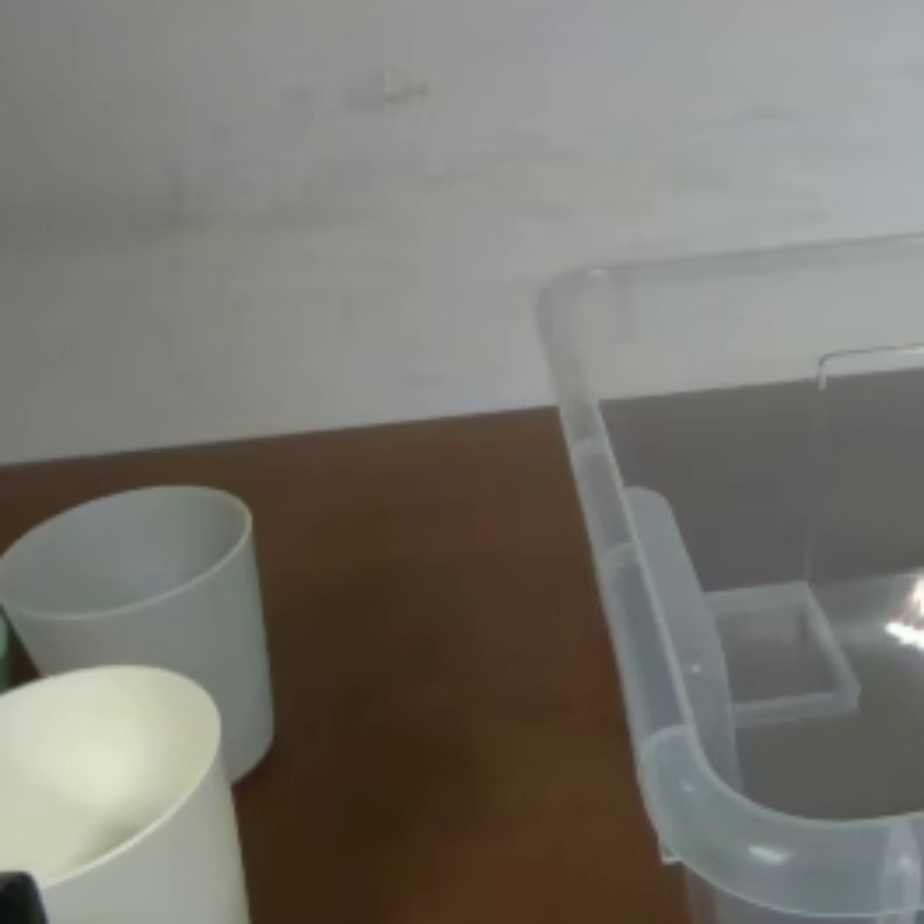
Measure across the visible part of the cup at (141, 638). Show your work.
True size ≈ 6.5 cm
Edges: (29, 651), (259, 626)
Apparent size = sqrt((259 - 29)^2 + (651 - 626)^2) = 231 px
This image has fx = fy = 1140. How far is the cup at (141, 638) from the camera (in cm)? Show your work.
Distance = focal length * true size / apparent size = 1140 * 6.5 / 231 = 32.1 cm
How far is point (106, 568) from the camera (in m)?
0.369
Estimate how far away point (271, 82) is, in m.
0.530
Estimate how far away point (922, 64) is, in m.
0.558
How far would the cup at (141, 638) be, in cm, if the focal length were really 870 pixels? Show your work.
Distance = focal length * true size / apparent size = 870 * 6.5 / 231 = 24.5 cm
